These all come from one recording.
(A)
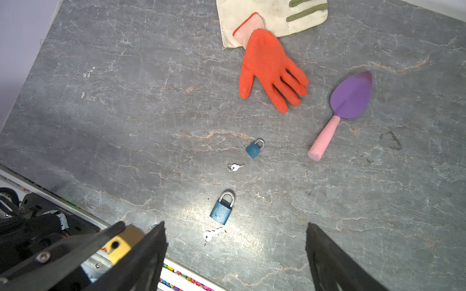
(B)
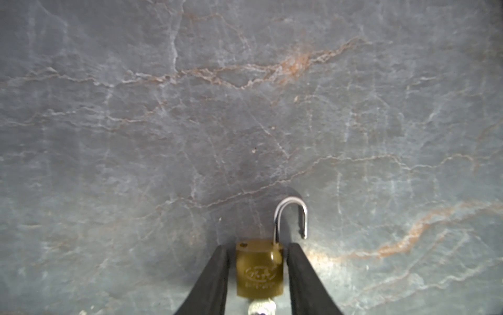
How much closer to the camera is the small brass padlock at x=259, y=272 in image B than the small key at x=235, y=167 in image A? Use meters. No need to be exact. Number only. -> 0.27
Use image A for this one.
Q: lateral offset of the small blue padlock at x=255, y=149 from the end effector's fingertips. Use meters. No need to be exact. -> right: 0.05
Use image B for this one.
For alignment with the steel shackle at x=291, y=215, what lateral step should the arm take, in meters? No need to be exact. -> right: 0.02
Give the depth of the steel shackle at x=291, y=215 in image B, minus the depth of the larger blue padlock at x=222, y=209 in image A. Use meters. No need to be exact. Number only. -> -0.25
